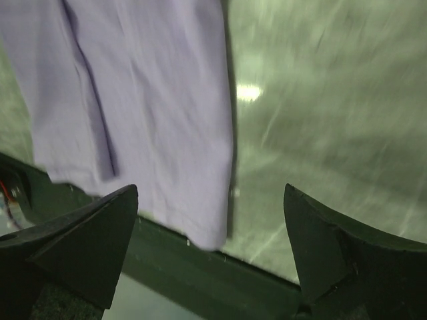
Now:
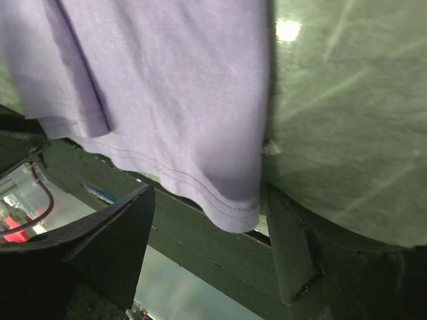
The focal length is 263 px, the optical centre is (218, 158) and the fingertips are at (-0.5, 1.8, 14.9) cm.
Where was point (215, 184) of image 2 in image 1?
[197, 216]
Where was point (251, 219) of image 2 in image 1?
[221, 239]
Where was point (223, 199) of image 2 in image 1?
[202, 226]
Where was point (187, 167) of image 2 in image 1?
[176, 205]
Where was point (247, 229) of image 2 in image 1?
[217, 246]
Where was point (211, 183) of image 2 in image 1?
[194, 215]
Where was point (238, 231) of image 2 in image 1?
[211, 247]
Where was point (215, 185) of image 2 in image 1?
[197, 216]
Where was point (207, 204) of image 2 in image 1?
[190, 230]
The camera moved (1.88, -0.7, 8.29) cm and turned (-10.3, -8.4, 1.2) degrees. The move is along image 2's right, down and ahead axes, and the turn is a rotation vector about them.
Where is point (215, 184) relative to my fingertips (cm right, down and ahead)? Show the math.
Same point in image 1: (197, 216)
Lens distortion: small
Corrected for the turn = (197, 216) rotated by (10.3, 8.4, -1.2) degrees = (236, 168)
Shift in x = 236 - 215 = 21 px
Pixels from centre = 236 - 218 = 18 px
Depth = (focal length * move right - pixels from centre * move ahead) / shift = (263 * 1.88 - 18 * 8.29) / 21 = (494.44 - 149.22) / 21 = 345.22 / 21 = 16.4 cm
Right of the camera = (x - centre x) * depth / focal length = (215 - 218) * 16.4 / 263 = -0.2 cm
Down from the camera = (y - centre y) * depth / focal length = (184 - 158) * 16.4 / 263 = 1.6 cm
Offset = (right, down, depth) - fingertips = (-0.2, 1.6, 16.4) - (-0.5, 1.8, 14.9) = (0.3, -0.2, 1.5) cm
Would closing now pinch that exact spot? maybe
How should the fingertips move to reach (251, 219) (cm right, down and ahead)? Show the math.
Same point in image 1: (221, 239)
Lens distortion: small
Corrected for the turn = (221, 239) rotated by (10.3, 8.4, -1.2) degrees = (260, 190)
Shift in y = 190 - 219 = -29 px
Pixels from centre = 190 - 158 = 32 px
Depth = (focal length * move down - pixels from centre * move ahead) / shift = (263 * (-0.7) - 32 * 8.29) / (-29) = (-184.1 - 265.28) / (-29) = -449.38 / (-29) = 15.5 cm
Right of the camera = (x - centre x) * depth / focal length = (251 - 218) * 15.5 / 263 = 1.9 cm
Down from the camera = (y - centre y) * depth / focal length = (219 - 158) * 15.5 / 263 = 3.6 cm
Offset = (right, down, depth) - fingertips = (1.9, 3.6, 15.5) - (-0.5, 1.8, 14.9) = (2.4, 1.8, 0.6) cm
Would closing now pinch that exact spot? maybe
